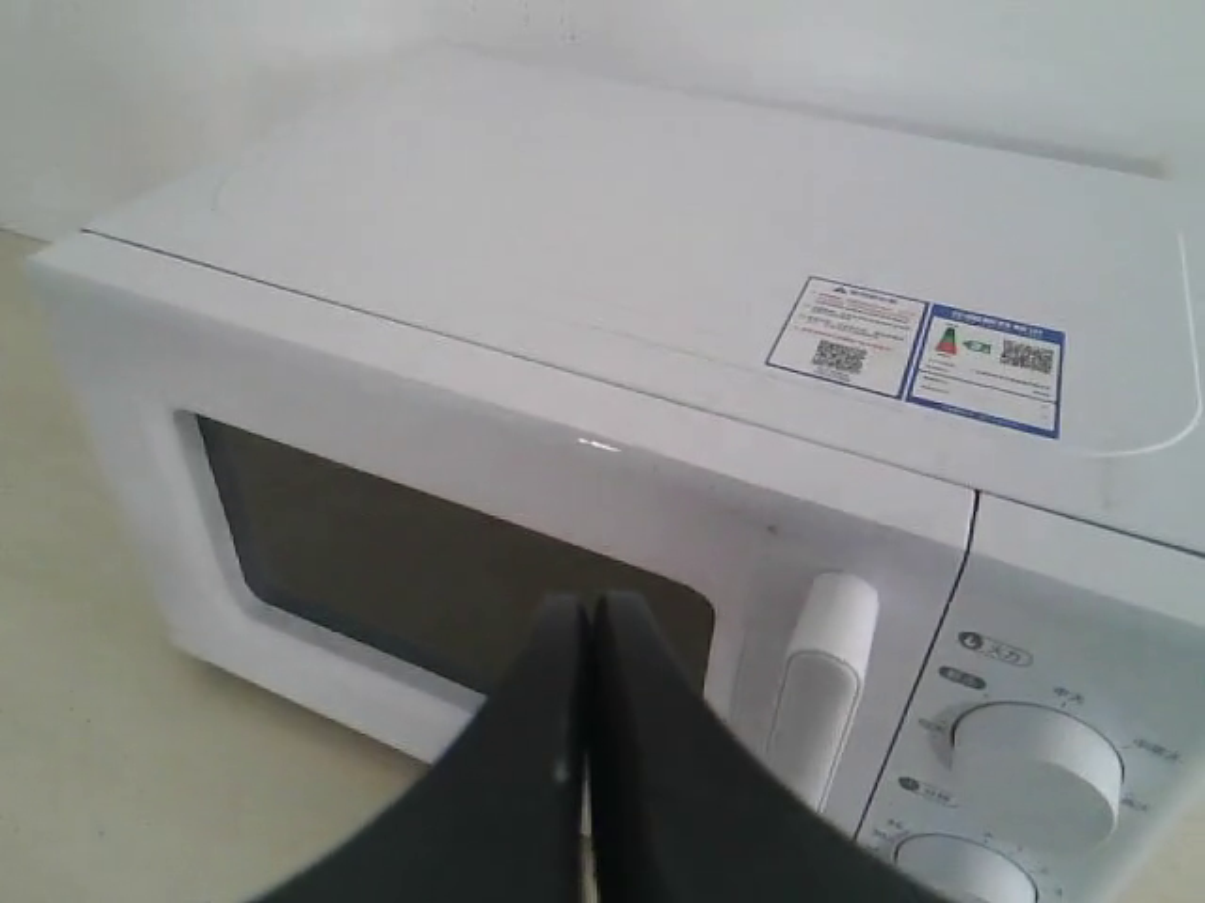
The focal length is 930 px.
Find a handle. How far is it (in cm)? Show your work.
Position in the image: (819, 687)
Edges: (780, 680), (859, 697)
Size in the image = sqrt((859 - 780)^2 + (697 - 680)^2) = 81 px
Actual size: about 2.1 cm
Depth = focal length * actual size / size in the image = 930 * 2.1 / 81 = 24.1 cm
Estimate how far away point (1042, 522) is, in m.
0.252
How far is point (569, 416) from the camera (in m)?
0.292
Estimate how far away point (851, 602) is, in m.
0.257
